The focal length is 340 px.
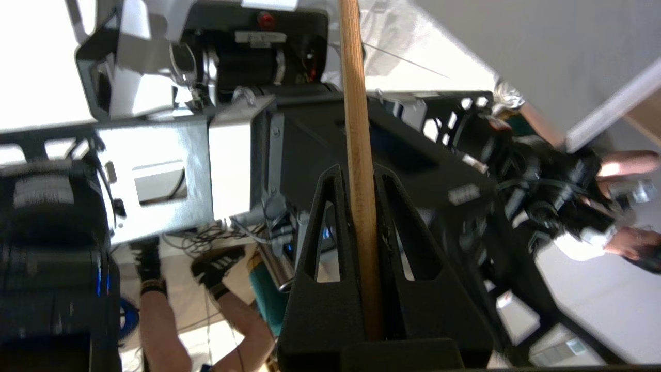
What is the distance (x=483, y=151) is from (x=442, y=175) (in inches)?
10.83

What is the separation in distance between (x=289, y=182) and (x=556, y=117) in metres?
0.326

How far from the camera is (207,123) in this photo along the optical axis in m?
0.371

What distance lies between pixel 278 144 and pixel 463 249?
255mm

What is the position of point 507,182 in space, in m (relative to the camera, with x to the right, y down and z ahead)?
(0.281, -0.011, 0.525)

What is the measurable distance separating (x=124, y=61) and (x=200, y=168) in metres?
0.292

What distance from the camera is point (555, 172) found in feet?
1.547

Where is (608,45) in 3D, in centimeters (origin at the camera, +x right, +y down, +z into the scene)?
(12.3, -6.3, 14.6)

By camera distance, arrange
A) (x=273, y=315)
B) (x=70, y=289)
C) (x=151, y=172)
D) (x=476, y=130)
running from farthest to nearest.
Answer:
(x=273, y=315), (x=476, y=130), (x=151, y=172), (x=70, y=289)

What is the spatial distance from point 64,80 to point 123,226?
57.6 cm

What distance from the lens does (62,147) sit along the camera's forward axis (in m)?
0.313

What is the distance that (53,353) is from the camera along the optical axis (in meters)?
0.239

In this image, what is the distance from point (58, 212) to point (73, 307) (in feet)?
0.268

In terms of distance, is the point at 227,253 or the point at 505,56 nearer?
the point at 505,56

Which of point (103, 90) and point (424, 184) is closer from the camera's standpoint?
point (424, 184)

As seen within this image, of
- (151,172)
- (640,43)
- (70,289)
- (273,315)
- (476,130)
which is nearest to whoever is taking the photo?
(640,43)

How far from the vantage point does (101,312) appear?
0.827 ft

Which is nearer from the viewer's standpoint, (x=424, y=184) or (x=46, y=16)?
(x=424, y=184)

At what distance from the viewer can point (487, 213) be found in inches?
12.68

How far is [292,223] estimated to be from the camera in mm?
512

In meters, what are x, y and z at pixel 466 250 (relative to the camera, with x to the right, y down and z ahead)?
(0.116, 0.052, 0.282)

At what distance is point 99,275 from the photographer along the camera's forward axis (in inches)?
10.13

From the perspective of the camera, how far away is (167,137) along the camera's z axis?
14.00 inches
